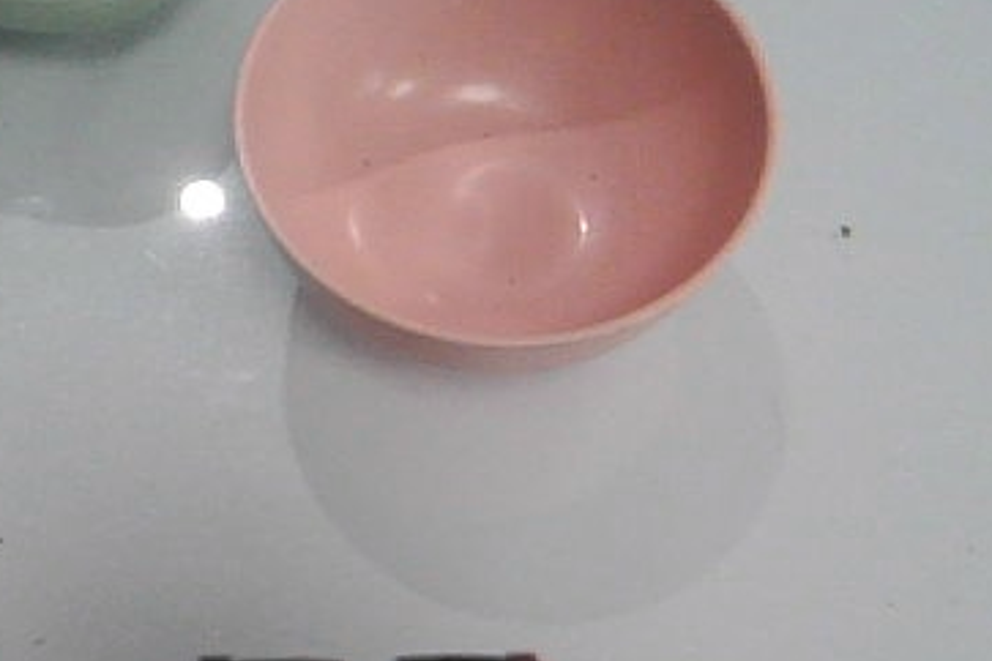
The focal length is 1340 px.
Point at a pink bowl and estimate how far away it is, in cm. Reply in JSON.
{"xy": [506, 107], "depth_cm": 38.8}
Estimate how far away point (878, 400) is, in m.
0.367
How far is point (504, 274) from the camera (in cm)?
37.2
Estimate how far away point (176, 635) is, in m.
0.342
